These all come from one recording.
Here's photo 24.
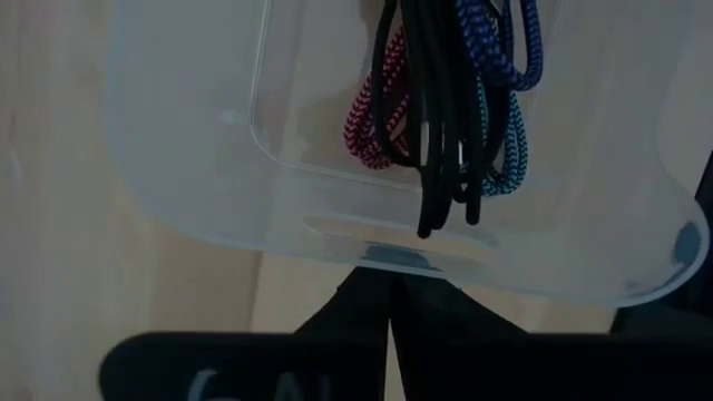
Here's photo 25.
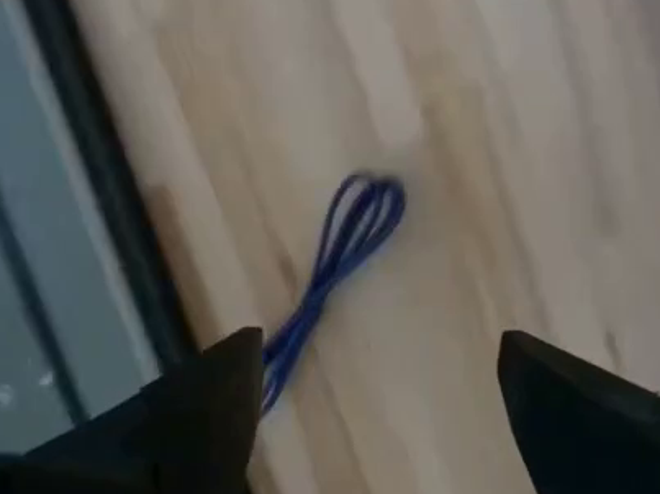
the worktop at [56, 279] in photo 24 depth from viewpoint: 6 inches
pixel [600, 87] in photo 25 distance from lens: 8 inches
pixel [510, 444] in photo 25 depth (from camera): 10 inches
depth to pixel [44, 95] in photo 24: 6 inches
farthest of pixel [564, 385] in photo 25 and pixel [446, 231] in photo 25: pixel [446, 231] in photo 25
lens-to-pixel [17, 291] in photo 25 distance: 12 inches
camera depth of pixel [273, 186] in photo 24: 6 inches
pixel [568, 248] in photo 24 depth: 7 inches
